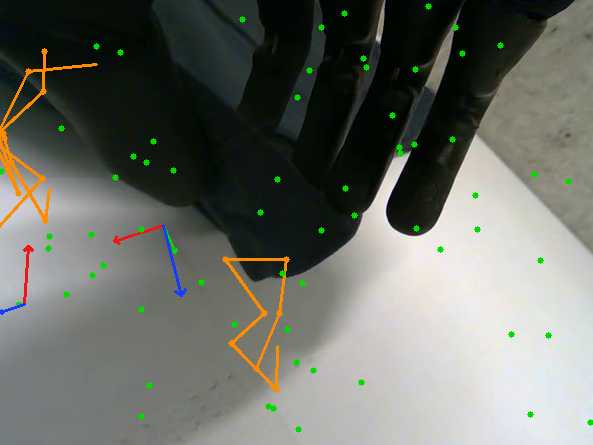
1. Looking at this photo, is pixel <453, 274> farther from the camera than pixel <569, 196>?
no
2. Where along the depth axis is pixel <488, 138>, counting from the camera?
57.5 centimeters
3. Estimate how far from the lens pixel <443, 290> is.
29.9 centimeters
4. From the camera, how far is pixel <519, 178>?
55.7 centimeters
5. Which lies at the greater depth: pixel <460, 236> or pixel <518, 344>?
pixel <460, 236>
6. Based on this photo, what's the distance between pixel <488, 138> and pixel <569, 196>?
13.1 centimeters
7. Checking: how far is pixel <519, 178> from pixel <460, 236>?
26.4 centimeters
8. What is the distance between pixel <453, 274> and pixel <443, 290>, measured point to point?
2.7 centimeters
